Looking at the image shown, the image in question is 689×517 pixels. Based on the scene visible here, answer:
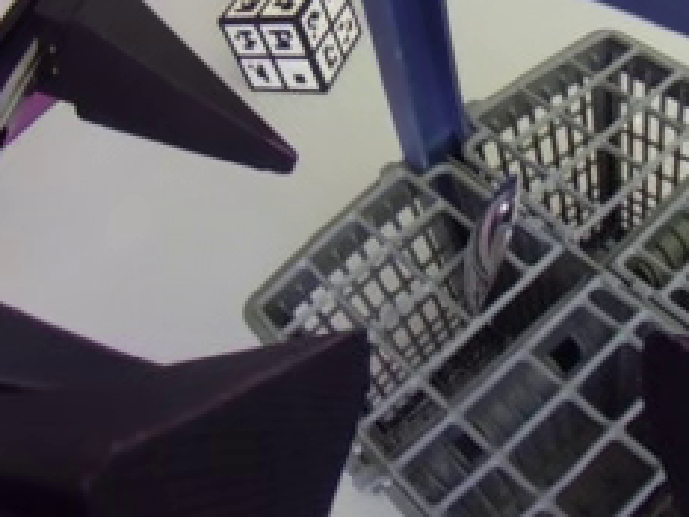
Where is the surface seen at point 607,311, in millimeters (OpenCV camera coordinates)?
(61, 14, 150)

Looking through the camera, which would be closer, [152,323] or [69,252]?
[152,323]

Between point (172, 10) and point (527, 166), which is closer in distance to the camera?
point (527, 166)

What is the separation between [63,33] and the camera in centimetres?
17.1

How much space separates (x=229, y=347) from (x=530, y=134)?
19.7cm

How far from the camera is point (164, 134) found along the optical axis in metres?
0.193

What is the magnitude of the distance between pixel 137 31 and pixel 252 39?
234mm

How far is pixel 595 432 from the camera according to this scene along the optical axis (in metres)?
0.136

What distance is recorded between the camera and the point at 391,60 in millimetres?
155

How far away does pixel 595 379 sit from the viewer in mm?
141

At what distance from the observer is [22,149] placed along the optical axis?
0.503 metres

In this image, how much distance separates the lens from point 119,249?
0.396m

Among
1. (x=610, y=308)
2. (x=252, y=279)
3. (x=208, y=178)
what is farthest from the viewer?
(x=208, y=178)

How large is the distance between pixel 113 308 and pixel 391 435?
26.1 centimetres

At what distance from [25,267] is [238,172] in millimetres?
166

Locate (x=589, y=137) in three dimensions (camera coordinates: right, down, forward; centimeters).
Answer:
(7.2, -3.6, 18.7)

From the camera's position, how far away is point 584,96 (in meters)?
0.191

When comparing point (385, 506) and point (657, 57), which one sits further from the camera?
point (385, 506)

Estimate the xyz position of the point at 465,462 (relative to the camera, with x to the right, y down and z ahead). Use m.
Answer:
(0.025, 0.045, 0.142)

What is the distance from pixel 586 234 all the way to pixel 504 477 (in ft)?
0.217

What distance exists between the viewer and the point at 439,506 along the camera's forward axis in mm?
137

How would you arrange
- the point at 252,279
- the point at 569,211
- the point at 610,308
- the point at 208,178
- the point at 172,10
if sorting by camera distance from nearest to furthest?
1. the point at 610,308
2. the point at 569,211
3. the point at 252,279
4. the point at 208,178
5. the point at 172,10

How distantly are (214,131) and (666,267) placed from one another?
126mm
